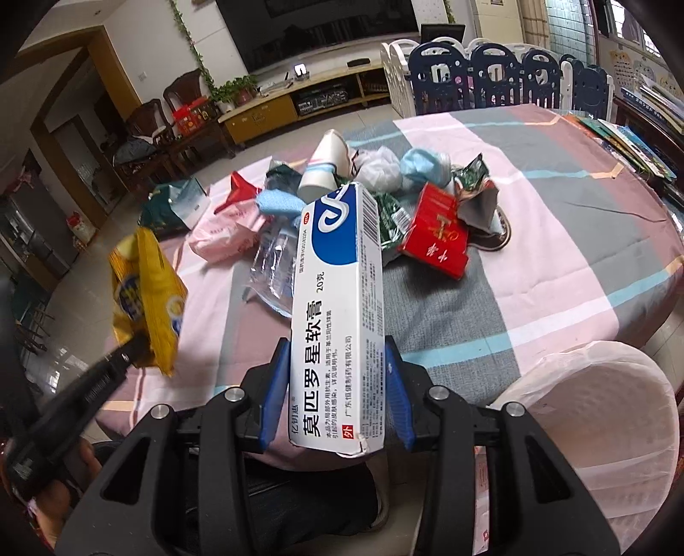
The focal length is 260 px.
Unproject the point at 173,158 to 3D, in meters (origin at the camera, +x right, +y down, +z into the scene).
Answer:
(-1.609, -1.160, 2.004)

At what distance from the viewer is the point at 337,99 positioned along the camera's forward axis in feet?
6.167

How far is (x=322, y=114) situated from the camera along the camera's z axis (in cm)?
208.1

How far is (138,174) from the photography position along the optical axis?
197.7 cm

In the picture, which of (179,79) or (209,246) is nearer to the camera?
(209,246)

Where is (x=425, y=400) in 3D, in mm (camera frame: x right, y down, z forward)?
(27, 38, 72)

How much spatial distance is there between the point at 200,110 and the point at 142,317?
2505 millimetres

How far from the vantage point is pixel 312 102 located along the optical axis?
1885 mm

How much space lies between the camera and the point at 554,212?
23.5 centimetres

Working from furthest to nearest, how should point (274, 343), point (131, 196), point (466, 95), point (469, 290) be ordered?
1. point (131, 196)
2. point (466, 95)
3. point (274, 343)
4. point (469, 290)

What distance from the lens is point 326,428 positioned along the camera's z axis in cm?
8.7

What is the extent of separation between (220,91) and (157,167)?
98.1 centimetres

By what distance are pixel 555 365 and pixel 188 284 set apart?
0.435 metres

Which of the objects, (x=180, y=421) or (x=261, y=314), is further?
(x=261, y=314)

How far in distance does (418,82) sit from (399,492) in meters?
1.726

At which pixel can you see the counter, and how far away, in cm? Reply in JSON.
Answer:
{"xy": [535, 240], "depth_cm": 22.4}

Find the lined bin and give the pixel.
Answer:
(599, 411)

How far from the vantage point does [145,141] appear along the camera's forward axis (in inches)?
74.10

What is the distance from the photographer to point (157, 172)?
2.242 meters
